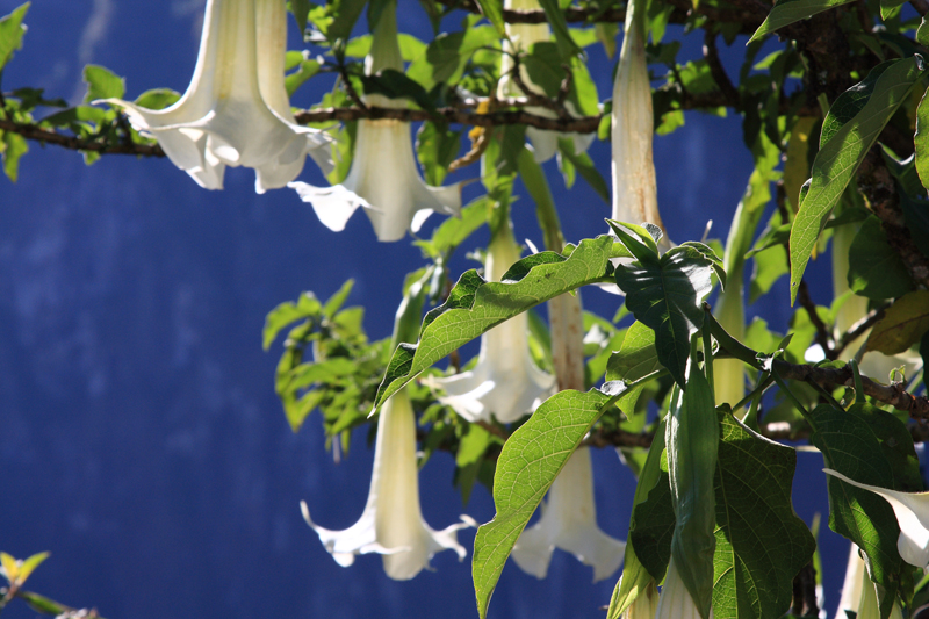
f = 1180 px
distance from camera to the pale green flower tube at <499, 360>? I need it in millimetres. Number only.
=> 1289
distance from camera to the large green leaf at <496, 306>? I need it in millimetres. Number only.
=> 695
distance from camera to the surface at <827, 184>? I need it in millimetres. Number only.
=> 702
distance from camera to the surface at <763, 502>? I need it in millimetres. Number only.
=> 729
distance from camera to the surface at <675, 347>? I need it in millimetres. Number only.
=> 652
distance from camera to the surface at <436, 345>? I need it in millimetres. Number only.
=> 695
